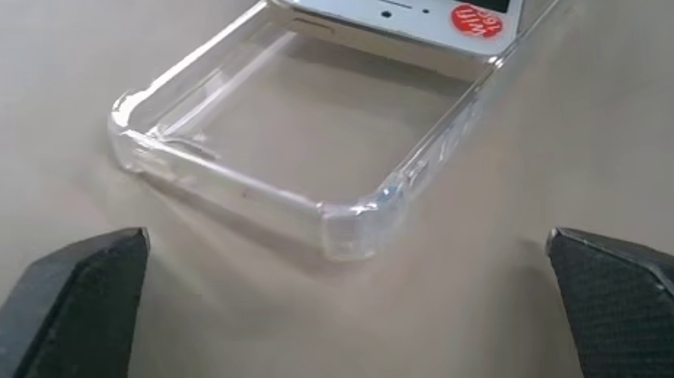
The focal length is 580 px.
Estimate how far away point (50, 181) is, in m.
0.114
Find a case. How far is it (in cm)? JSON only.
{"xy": [314, 138], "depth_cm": 12.3}
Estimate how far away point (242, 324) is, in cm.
9.9
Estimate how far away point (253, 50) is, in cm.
14.0
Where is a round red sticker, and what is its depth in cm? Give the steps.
Position in the image: (474, 21)
Endpoints: (450, 14), (501, 31)
Span in pixels = √((501 − 450)² + (31 − 14)²) = 54 px
True span ≈ 1.1 cm
Distance from the camera = focal length × true span ÷ span in pixels = 580 × 1.1 ÷ 54 = 11.8 cm
